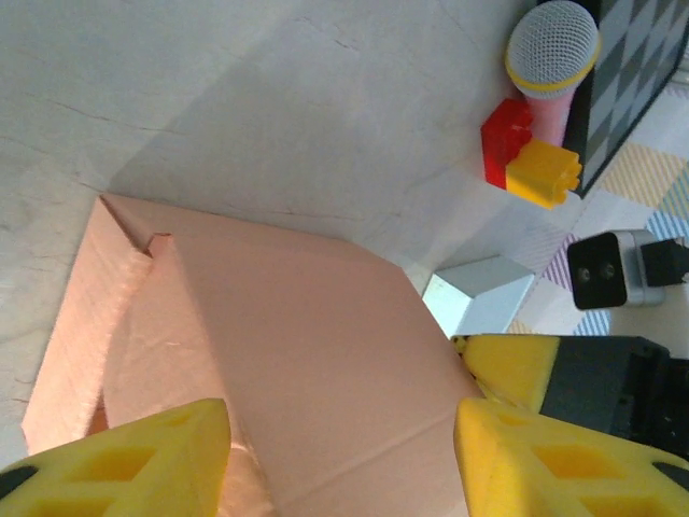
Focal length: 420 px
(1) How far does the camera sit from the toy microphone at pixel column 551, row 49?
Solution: 0.241 metres
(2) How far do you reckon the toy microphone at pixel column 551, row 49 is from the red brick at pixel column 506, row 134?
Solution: 0.061 metres
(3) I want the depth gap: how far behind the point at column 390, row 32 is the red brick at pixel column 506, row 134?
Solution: 0.094 metres
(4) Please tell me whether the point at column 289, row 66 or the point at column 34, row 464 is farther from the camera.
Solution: The point at column 289, row 66
